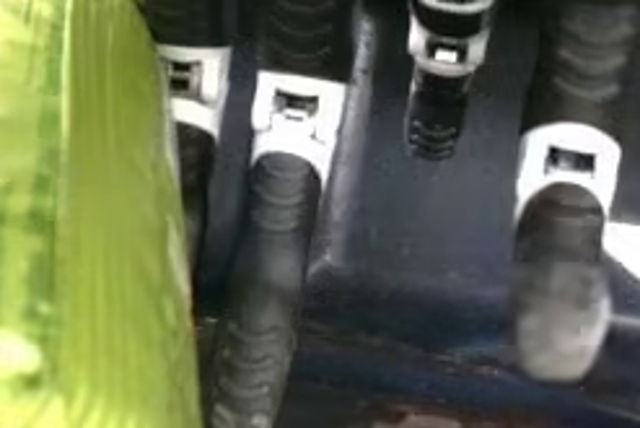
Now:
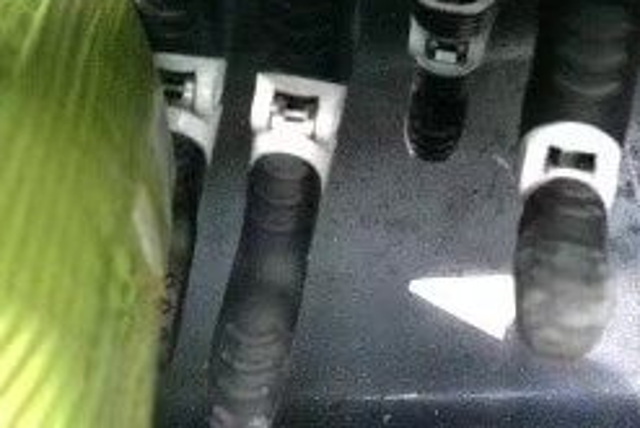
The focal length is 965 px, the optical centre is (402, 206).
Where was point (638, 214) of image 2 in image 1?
out of view
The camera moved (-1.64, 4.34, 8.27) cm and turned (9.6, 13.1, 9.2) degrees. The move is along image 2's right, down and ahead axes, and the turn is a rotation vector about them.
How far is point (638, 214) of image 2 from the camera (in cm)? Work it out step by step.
Same point in image 1: out of view, so can't triangulate
Depth by eye: about 31.2 cm
